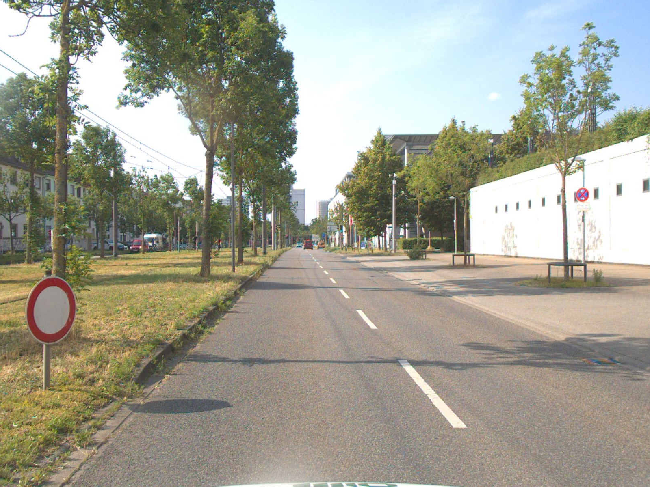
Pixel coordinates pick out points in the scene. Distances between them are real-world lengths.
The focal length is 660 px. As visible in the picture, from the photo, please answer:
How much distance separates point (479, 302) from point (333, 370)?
9341mm

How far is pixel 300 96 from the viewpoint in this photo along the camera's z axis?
950 inches

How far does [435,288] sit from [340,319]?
30.7 ft

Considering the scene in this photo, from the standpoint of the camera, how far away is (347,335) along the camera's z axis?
10.6 metres

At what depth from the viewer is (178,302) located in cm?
1315

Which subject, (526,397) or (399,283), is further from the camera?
(399,283)

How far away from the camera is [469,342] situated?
1006 centimetres

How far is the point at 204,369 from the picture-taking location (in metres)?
7.65

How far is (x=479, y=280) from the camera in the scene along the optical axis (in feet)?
78.0

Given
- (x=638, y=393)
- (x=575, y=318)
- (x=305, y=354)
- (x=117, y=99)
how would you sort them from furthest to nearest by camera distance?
1. (x=117, y=99)
2. (x=575, y=318)
3. (x=305, y=354)
4. (x=638, y=393)

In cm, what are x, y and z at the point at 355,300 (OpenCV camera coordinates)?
(78, 138, 1661)

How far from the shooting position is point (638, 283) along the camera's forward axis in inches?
788

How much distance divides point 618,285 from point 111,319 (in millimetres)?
15070

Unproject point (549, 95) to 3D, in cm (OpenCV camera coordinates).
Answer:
(746, -468, 2194)

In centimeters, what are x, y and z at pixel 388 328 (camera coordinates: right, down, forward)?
(110, 142, 1156)

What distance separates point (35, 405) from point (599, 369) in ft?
21.2

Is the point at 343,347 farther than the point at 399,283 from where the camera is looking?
No

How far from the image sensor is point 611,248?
32.3 m

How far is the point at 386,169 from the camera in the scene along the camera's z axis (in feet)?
210

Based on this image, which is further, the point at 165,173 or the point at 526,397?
the point at 165,173

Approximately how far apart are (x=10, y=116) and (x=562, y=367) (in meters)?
31.3

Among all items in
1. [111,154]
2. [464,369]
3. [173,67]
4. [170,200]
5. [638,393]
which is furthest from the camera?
[170,200]

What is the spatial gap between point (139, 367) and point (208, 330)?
133 inches
